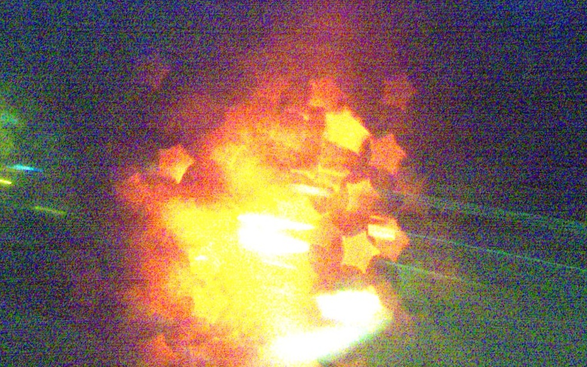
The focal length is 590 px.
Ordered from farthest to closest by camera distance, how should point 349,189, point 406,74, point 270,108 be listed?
point 270,108, point 406,74, point 349,189

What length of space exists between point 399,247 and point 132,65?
43.7 meters

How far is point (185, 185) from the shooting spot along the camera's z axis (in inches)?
133

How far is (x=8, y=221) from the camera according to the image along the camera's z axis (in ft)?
12.8

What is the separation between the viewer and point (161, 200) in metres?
3.39

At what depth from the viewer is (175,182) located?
3.43 metres

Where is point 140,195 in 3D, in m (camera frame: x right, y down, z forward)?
(-0.91, 0.07, 3.54)

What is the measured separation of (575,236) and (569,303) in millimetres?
8483

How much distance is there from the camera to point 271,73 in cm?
4671

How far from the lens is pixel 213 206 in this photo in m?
3.35

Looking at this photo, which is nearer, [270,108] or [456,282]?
[456,282]

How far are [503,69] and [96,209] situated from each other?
2534cm

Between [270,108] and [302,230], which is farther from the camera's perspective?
[270,108]

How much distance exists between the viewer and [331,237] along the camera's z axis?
2.75m

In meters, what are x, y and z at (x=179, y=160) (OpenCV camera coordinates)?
(-0.65, -0.13, 3.39)

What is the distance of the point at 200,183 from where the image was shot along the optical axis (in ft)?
11.5

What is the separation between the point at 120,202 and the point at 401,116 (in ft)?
108

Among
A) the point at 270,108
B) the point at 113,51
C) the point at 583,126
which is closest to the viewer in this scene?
the point at 583,126

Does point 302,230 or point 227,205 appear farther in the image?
point 227,205

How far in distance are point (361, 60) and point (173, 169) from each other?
3016cm

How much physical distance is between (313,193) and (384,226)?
542 millimetres

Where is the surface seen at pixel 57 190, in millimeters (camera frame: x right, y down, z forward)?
(-1460, 42, 3657)

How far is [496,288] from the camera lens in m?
8.67
